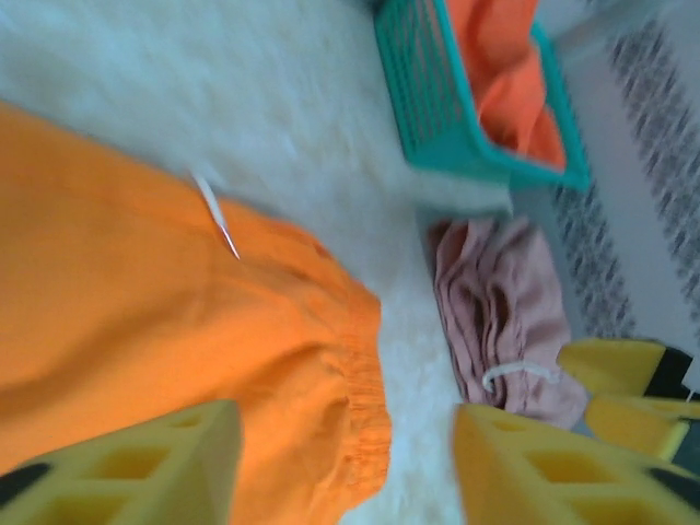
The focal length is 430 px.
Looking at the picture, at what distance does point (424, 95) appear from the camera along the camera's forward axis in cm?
45.3

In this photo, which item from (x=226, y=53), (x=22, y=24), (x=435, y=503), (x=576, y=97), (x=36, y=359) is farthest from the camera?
(x=576, y=97)

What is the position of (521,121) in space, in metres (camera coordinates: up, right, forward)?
(0.145, 0.180, 0.431)

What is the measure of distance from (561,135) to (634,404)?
1.845 feet

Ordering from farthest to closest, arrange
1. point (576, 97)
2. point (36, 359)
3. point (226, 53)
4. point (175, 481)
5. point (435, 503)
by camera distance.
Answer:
point (576, 97)
point (435, 503)
point (226, 53)
point (36, 359)
point (175, 481)

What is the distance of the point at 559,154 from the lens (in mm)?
616

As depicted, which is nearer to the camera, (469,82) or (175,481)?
(175,481)

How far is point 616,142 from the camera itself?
0.64 meters

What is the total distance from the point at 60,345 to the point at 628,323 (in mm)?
693

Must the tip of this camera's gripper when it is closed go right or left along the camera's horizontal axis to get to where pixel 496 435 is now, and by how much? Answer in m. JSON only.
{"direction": "right", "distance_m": 0.026}

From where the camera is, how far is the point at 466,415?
3.32 inches

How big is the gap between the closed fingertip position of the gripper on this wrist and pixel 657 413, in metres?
0.16

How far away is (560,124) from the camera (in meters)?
0.65

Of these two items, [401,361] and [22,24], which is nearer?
[22,24]

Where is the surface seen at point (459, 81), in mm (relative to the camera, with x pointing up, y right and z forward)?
(172, 109, 399)

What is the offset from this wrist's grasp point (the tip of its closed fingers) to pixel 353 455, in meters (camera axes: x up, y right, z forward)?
(-0.086, 0.006, 0.178)

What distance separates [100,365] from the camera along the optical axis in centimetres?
20.4

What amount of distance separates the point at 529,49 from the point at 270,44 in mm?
274

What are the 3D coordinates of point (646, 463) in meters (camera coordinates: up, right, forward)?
(-0.030, 0.047, 0.066)

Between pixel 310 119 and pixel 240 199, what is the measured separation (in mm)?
123

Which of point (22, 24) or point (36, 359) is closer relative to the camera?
point (36, 359)

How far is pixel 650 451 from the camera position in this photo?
0.578ft

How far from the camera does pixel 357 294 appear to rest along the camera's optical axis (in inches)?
12.79

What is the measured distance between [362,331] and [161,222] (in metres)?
0.16

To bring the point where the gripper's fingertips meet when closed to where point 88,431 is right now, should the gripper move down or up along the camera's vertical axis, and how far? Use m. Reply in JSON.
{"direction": "down", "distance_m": 0.039}

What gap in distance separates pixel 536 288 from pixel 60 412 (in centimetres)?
49.2

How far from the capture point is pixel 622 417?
0.615ft
